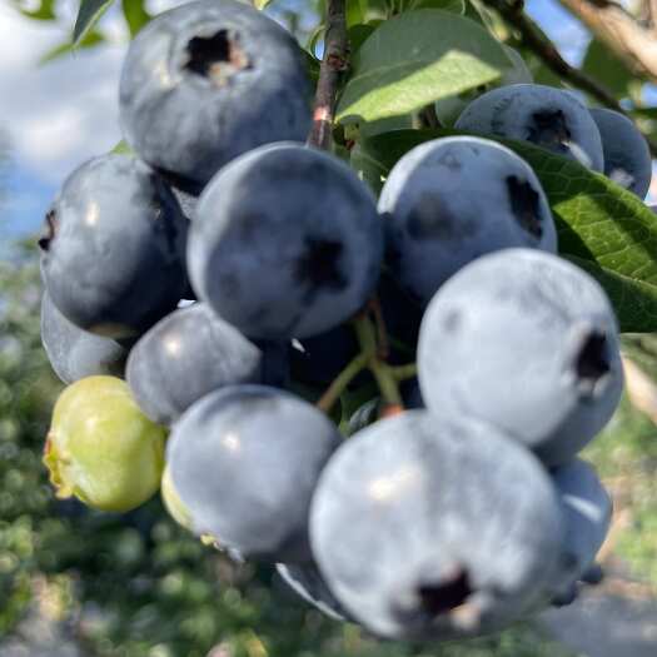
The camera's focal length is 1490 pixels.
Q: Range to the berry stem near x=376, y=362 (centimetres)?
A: 11.5 cm
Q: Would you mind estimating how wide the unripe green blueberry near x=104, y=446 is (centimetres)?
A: 1.1 cm
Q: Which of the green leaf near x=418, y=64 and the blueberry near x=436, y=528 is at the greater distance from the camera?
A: the green leaf
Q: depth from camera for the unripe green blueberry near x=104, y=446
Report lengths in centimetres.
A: 13.1 cm
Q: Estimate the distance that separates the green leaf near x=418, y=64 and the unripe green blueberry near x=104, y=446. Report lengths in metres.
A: 0.043 m
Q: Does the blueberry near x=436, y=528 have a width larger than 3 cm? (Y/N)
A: N
